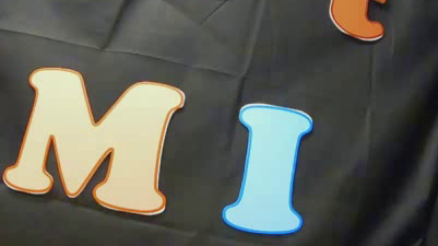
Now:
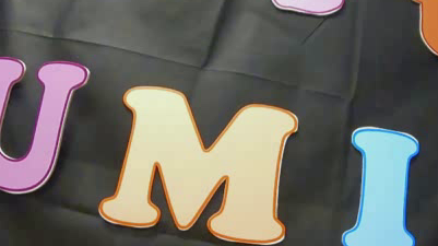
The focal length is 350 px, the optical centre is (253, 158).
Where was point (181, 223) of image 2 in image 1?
[70, 191]
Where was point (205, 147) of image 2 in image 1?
[95, 121]
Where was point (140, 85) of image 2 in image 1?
[44, 67]
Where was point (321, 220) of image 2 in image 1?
[203, 193]
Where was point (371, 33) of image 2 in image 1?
[274, 13]
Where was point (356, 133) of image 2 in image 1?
[244, 110]
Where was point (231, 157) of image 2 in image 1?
[117, 131]
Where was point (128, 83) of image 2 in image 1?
[35, 65]
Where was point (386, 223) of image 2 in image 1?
[270, 200]
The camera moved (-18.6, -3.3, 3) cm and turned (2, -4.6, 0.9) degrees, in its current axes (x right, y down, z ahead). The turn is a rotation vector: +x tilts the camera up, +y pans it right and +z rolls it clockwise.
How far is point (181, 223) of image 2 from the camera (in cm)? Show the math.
In image 1: (70, 191)
Lens distortion: too large to triangulate
Depth by eye ≈ 64.1 cm
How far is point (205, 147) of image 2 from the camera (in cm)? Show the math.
In image 1: (95, 121)
Lens distortion: too large to triangulate
Depth by eye ≈ 68.0 cm
